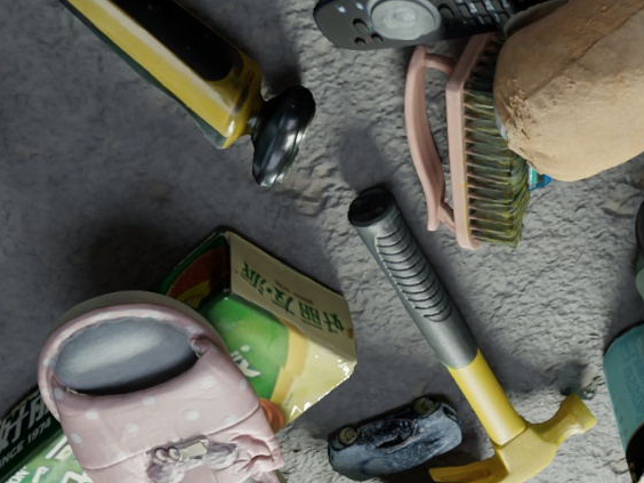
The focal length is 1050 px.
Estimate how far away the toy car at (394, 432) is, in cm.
79.6
